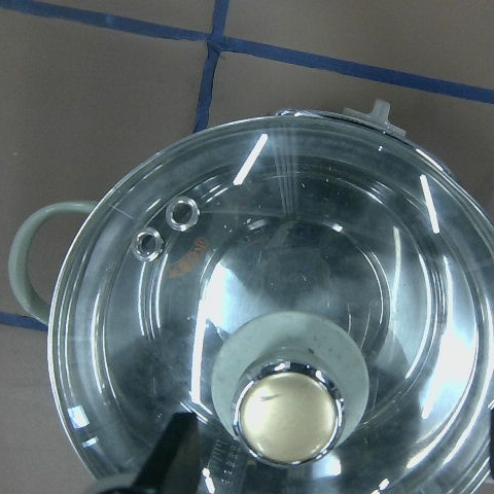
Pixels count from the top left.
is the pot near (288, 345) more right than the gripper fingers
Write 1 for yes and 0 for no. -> 0
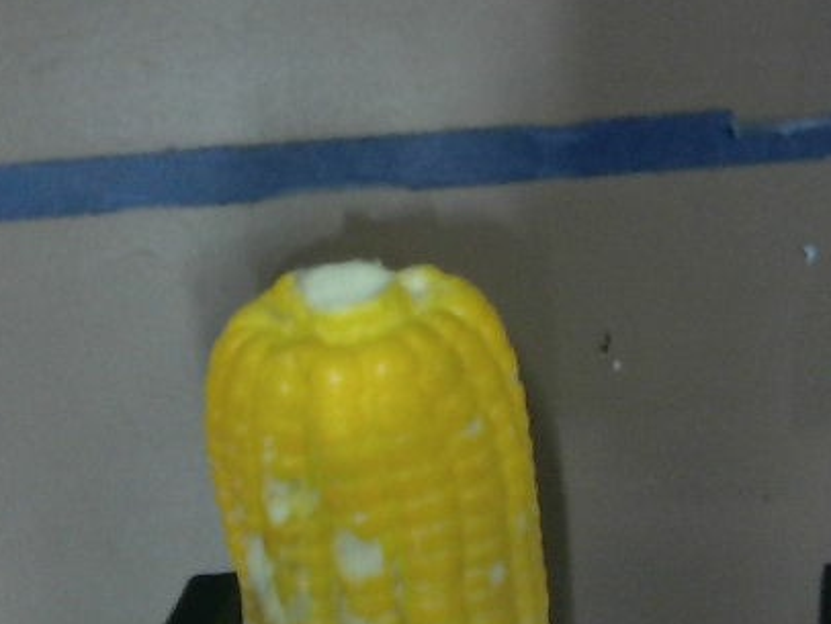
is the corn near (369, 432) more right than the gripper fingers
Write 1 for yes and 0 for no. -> 0
